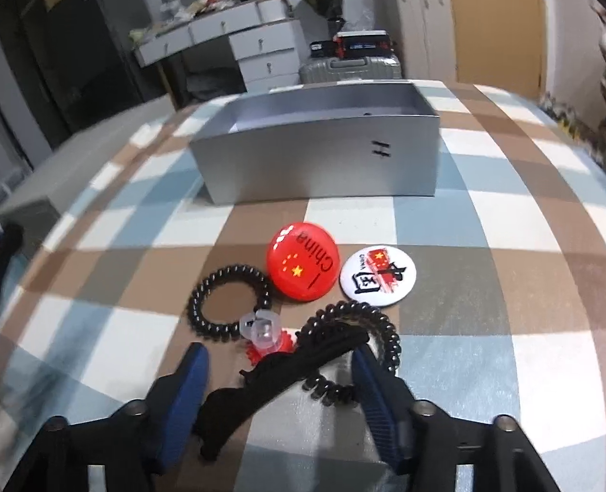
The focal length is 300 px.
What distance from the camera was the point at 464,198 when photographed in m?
0.201

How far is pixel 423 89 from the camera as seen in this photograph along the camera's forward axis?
0.402 m

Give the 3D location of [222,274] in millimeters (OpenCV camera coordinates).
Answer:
(-50, 18, 178)

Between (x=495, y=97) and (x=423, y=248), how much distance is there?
0.403 meters

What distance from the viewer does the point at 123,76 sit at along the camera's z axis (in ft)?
4.594

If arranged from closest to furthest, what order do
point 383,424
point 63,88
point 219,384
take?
point 383,424 < point 219,384 < point 63,88

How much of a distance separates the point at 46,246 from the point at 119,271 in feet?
0.626

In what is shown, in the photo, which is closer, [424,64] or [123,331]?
[123,331]

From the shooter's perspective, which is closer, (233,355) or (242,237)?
(233,355)

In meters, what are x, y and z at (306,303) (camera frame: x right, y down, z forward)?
(0.002, 0.032, 0.159)

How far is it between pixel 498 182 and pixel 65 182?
0.532 m

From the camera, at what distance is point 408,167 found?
0.635 ft

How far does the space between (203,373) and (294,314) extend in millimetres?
64

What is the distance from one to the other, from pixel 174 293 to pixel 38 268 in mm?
242

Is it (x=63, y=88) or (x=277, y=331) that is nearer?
(x=277, y=331)

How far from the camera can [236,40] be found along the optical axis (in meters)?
1.279

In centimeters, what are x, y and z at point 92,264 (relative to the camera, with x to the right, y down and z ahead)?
(-19.7, 1.3, 22.7)

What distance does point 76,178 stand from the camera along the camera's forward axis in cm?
34.6

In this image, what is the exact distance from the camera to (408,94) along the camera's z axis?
23.4cm

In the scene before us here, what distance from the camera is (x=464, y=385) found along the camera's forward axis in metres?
0.111

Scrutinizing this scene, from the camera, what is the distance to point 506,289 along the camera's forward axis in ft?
0.460

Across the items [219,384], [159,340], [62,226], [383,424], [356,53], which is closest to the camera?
[383,424]

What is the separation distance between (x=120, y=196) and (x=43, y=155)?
2.943 m
